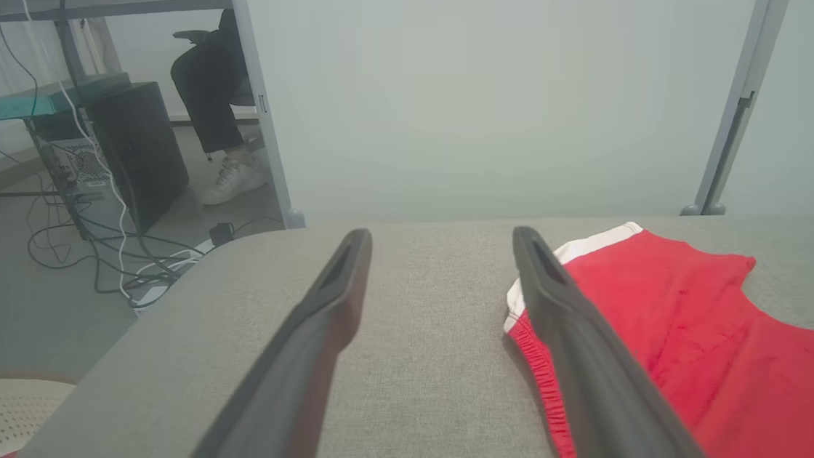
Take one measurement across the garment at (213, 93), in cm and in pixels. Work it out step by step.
True size ~ 41.7 cm
Endpoints: (202, 42), (226, 148)
Size in the image = sqrt((226 - 202)**2 + (148 - 42)**2) = 109 px
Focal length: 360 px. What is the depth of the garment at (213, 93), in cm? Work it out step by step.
Depth = focal length * true size / size in the image = 360 * 41.7 / 109 = 137.7 cm
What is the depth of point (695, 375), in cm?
26.1
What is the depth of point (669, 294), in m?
0.331
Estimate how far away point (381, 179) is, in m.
0.805
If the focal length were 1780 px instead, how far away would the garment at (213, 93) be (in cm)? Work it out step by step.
Depth = focal length * true size / size in the image = 1780 * 41.7 / 109 = 681.0 cm
